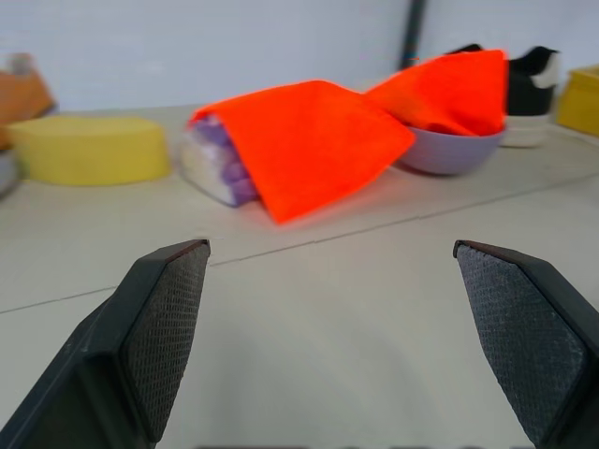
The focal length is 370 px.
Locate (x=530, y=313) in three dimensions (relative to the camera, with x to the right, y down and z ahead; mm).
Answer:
(44, 17, 70)

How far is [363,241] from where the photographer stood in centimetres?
29.1

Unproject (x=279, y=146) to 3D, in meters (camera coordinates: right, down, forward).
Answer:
(-0.017, -0.068, 0.318)

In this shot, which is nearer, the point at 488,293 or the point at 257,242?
the point at 488,293

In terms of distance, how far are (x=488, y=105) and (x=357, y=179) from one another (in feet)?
0.505

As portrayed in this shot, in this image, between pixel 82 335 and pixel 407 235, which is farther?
pixel 407 235

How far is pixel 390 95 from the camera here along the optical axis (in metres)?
0.348

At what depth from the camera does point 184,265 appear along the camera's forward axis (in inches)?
3.34

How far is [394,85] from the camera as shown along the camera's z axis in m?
0.347

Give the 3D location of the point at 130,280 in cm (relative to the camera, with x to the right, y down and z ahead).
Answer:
(-3.2, 1.1, 7.1)

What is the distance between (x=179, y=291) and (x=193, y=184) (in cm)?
30.1

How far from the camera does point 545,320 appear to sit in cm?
6.6

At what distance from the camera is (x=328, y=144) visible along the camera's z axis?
0.337 meters

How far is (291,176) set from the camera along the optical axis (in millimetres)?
314

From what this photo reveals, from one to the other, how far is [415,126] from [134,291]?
0.335 metres

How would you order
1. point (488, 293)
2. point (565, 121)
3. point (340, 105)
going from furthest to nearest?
point (565, 121)
point (340, 105)
point (488, 293)

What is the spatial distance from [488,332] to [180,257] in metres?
0.074

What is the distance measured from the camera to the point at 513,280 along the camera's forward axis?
3.01 inches

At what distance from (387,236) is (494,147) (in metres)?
0.170

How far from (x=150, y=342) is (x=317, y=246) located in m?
0.222

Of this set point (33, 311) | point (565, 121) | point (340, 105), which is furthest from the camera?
point (565, 121)

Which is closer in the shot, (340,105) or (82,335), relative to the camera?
(82,335)

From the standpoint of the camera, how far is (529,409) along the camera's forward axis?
0.231ft
